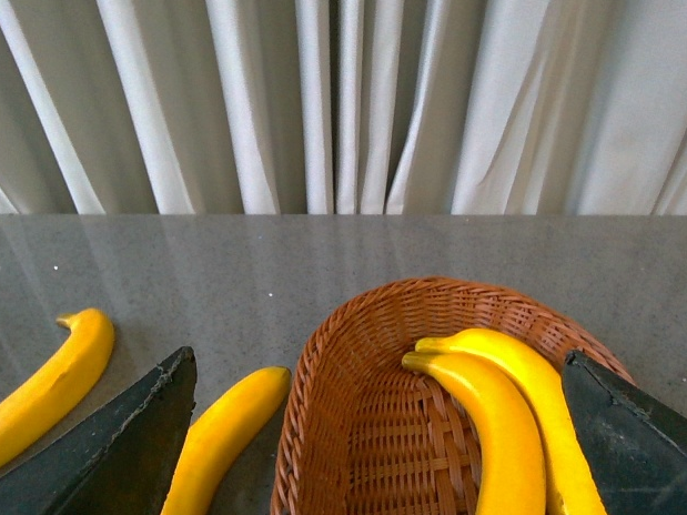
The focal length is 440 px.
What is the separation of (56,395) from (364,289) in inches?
12.32

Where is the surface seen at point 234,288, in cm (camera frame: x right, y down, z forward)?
(-12.8, 3.6, 52.0)

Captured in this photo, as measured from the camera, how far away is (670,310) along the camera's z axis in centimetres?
47.3

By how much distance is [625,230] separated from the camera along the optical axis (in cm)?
62.7

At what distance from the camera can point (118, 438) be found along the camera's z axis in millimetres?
69

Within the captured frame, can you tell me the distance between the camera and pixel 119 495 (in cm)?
7.0

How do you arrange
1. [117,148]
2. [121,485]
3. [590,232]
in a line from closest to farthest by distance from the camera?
[121,485] → [590,232] → [117,148]

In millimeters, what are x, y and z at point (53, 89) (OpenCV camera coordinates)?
(-385, -224, 584)

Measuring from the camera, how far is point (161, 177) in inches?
25.70

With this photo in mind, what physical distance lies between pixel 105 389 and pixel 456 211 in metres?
0.508

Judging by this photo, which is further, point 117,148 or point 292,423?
point 117,148

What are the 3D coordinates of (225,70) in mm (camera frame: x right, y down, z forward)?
(-151, -240, 566)

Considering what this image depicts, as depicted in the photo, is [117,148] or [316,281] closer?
[316,281]

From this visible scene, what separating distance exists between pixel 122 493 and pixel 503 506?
237 mm

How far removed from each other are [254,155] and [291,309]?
254 millimetres

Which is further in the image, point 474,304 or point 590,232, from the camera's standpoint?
point 590,232

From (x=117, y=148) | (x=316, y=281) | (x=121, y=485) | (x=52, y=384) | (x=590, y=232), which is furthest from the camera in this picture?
(x=117, y=148)

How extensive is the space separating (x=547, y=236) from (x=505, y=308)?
0.277 m

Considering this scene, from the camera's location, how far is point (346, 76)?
54.6cm

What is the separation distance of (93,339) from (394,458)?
0.288 m

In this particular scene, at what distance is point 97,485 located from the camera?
64mm

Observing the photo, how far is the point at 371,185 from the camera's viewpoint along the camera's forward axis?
2.118ft

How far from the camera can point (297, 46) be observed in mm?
566
